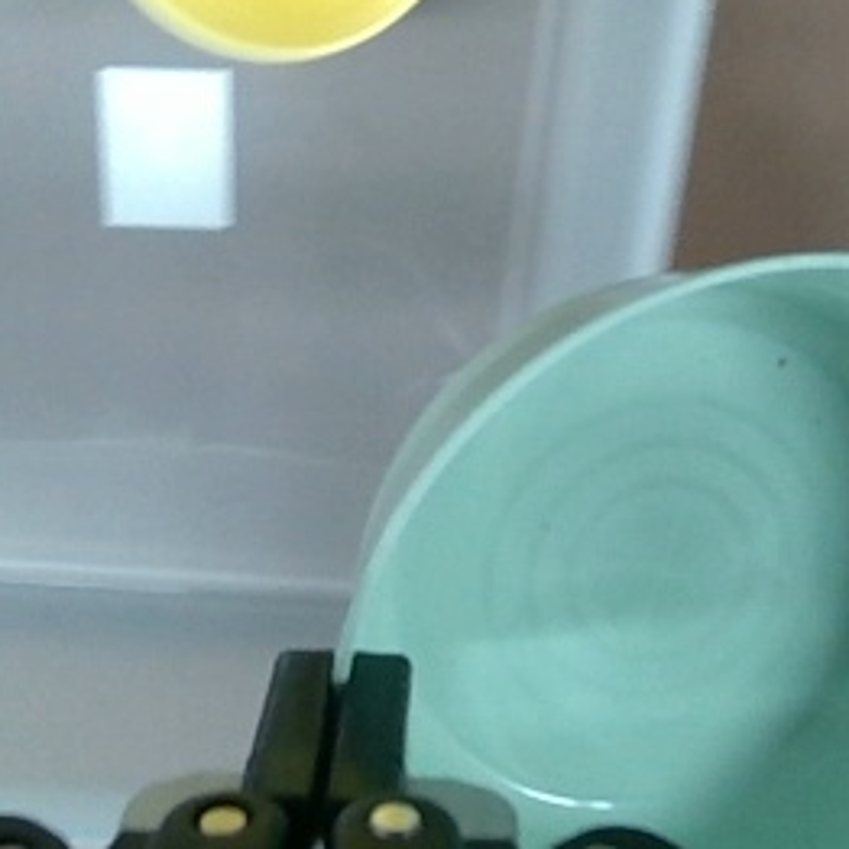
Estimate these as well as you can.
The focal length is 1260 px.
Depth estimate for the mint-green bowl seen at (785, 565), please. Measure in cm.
20.7cm

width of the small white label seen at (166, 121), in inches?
1.4in

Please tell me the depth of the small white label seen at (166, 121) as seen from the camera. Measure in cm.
35.3cm

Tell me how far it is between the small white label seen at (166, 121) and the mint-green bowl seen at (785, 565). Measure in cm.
21.7cm

